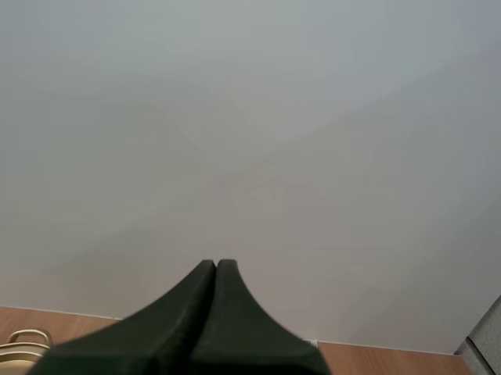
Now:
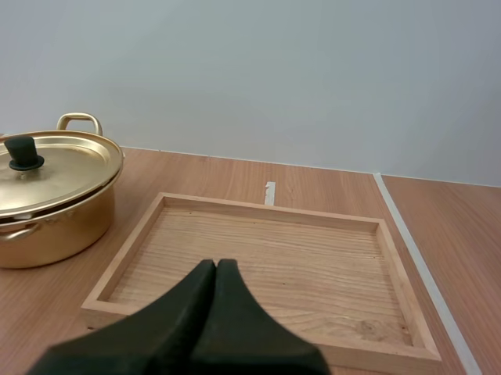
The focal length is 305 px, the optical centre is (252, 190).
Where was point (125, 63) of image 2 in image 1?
[81, 258]
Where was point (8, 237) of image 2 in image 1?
out of view
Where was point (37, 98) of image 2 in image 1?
out of view
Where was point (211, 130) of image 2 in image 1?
hidden
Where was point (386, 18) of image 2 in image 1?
[313, 243]
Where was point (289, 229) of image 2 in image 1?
out of view
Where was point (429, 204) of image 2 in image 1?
out of view
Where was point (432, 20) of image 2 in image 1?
[350, 247]
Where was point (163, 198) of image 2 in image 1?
out of view
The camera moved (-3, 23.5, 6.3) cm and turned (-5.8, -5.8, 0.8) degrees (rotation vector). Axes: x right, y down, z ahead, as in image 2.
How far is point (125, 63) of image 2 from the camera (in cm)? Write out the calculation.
Match in image 1: (81, 258)
Lens distortion: small
With the camera's turn undone = (81, 258) rotated by (5.8, 5.8, -0.8) degrees = (123, 226)
Parallax in y = 226 - 63 = 163 px
Pixels from centre = 226 - 190 = 36 px
Depth = (focal length × move down - pixels from centre × move ahead) / parallax = (305 × 23.5 - 36 × 6.3) / 163 = (7167.5 - 226.8) / 163 = 6940.7 / 163 = 42.6 cm
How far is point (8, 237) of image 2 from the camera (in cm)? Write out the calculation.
Match in image 1: out of view, so can't triangulate
Depth ≈ 23.7 cm
